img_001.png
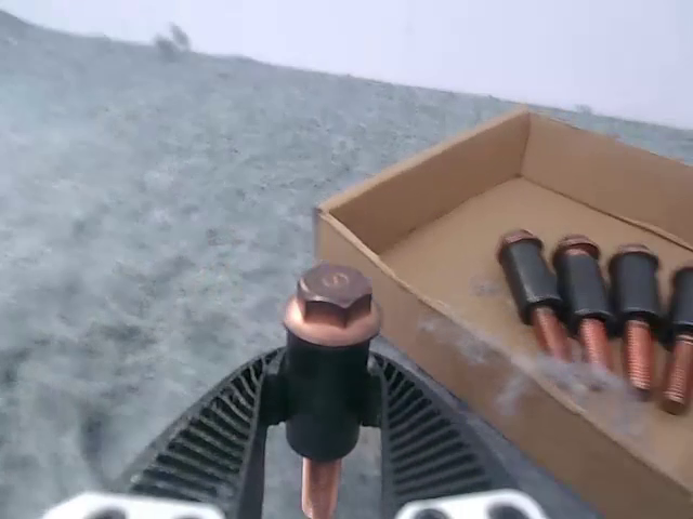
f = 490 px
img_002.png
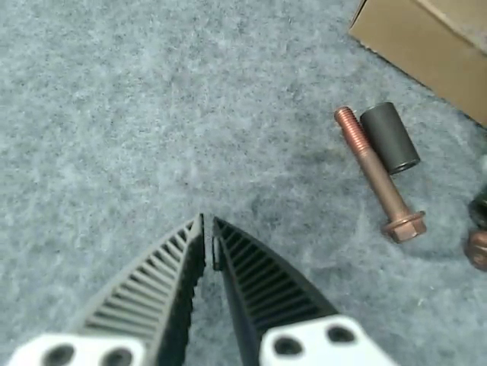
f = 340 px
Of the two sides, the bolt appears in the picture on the right.
